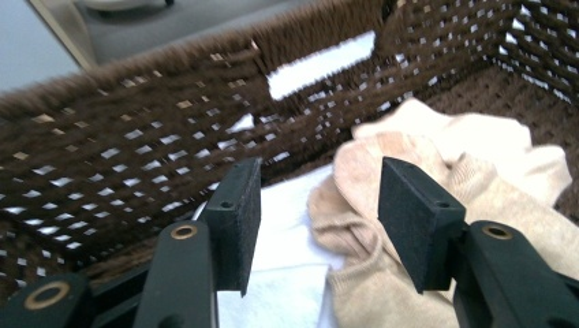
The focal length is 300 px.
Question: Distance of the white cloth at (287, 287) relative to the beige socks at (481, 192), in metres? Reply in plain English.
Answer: The white cloth at (287, 287) lies at a distance from the beige socks at (481, 192) of about 0.125 m.

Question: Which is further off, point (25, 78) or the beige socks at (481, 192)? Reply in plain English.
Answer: Of point (25, 78) and the beige socks at (481, 192), the one sitting further away is point (25, 78).

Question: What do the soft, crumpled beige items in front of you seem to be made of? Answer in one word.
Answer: Fabric

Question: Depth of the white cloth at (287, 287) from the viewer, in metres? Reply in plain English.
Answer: The white cloth at (287, 287) sits 0.148 m from the camera.

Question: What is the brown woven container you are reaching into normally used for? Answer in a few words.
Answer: Storing or carrying household items

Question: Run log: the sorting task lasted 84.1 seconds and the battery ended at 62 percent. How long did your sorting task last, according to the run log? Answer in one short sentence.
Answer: The sorting task lasted 84.1 seconds.

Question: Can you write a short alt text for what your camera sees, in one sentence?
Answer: A black two-fingered gripper reaches over beige and white fabric items in a dark brown woven basket.

